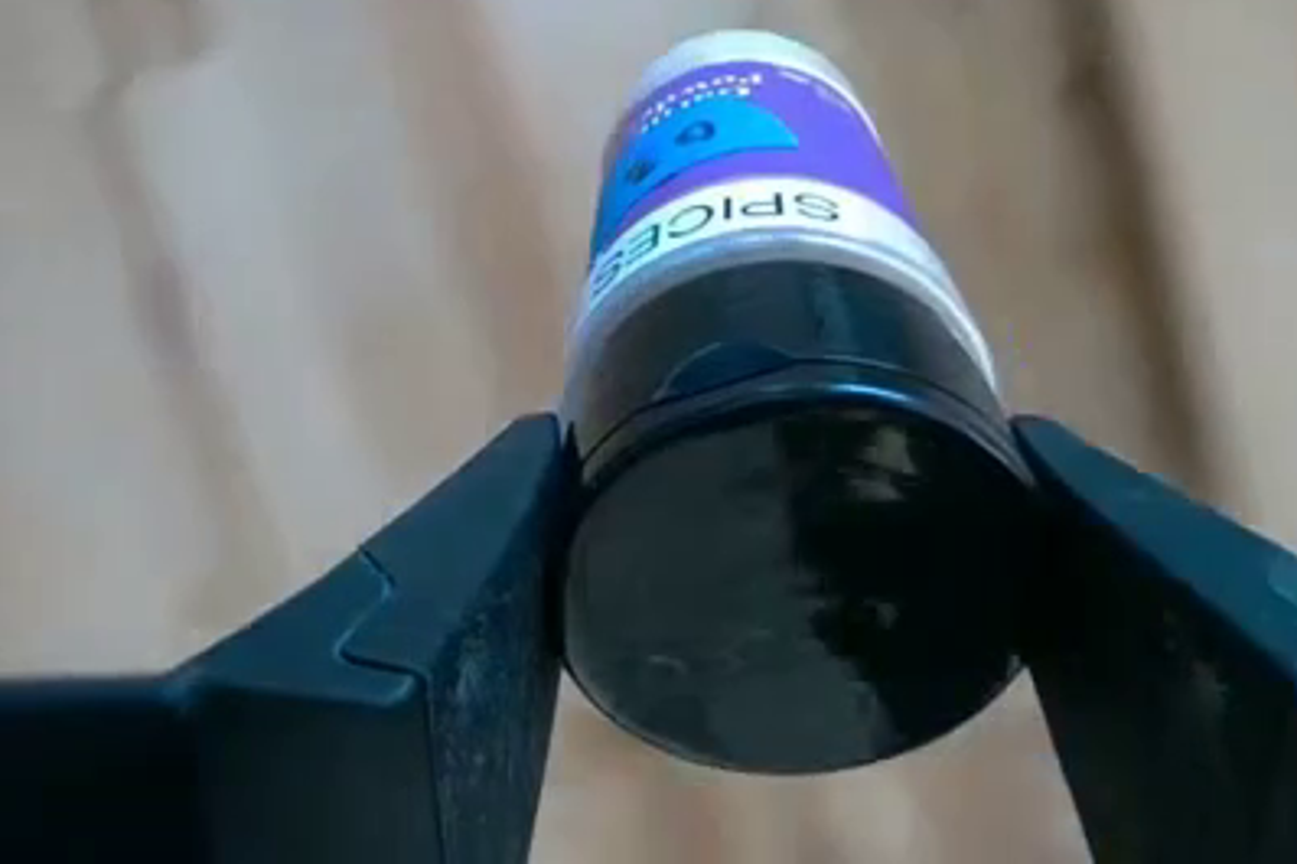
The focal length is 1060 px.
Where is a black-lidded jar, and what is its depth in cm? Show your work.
Pixel: (793, 555)
Endpoints: (565, 402), (995, 402)
Span in pixels = 995 − 565 = 430 px
Actual span ≈ 3.7 cm
Depth = focal length × actual span ÷ span in pixels = 1060 × 3.7 ÷ 430 = 9.1 cm
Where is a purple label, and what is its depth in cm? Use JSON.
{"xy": [744, 119], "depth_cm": 12.3}
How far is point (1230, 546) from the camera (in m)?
0.076
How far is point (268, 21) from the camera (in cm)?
30.4
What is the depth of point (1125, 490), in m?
0.086
